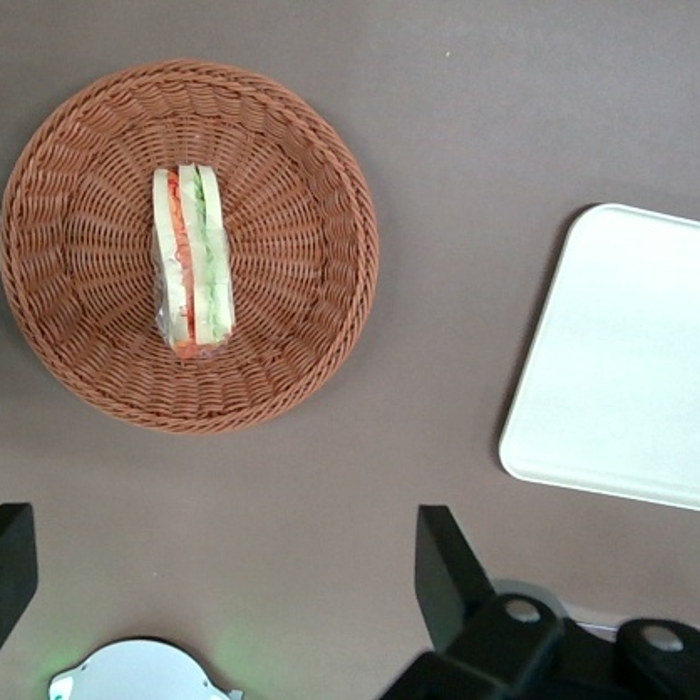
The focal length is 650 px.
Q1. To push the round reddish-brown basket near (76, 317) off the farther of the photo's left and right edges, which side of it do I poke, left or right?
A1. left

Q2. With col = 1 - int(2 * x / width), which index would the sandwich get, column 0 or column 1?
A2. column 1

